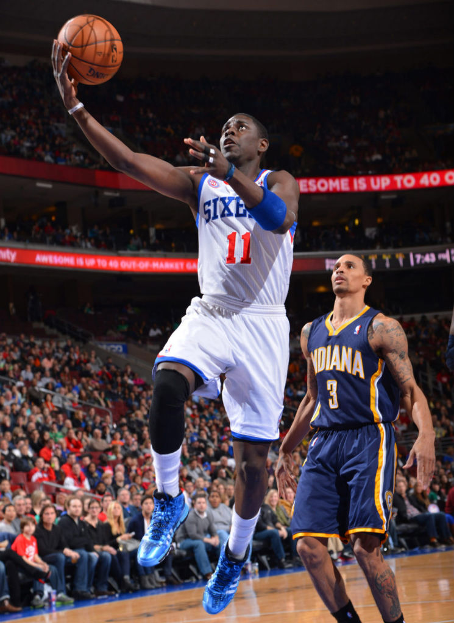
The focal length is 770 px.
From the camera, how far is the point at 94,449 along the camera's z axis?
583 inches

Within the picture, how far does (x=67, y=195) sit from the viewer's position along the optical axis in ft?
88.5

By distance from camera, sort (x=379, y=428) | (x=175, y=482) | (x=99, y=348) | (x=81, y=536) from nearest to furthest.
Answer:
(x=175, y=482) → (x=379, y=428) → (x=81, y=536) → (x=99, y=348)

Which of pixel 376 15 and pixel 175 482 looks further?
pixel 376 15

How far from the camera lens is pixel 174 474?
13.0 feet

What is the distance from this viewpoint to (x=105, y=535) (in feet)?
34.2

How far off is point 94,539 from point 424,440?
22.1ft

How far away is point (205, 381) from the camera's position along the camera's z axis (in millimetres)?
3982

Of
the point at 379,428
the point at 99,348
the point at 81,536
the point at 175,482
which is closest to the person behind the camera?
the point at 175,482

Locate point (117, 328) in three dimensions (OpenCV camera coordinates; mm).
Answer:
(-3812, 582, 26812)

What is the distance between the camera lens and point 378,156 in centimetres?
2980

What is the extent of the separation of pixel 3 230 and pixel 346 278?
64.2ft

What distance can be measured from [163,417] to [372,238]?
25905 millimetres

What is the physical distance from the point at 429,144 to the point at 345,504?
2796cm

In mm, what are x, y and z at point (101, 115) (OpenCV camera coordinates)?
(-4661, -7296, 28641)

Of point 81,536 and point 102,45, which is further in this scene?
point 81,536

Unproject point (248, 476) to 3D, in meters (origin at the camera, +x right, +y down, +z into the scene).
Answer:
(0.12, 0.92, 4.27)

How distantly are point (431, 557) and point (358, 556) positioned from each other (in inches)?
324

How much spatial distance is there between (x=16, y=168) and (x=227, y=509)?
1529 cm

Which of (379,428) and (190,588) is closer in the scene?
(379,428)

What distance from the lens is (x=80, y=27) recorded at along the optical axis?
401 centimetres

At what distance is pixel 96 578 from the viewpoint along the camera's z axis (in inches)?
404

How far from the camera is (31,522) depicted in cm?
942
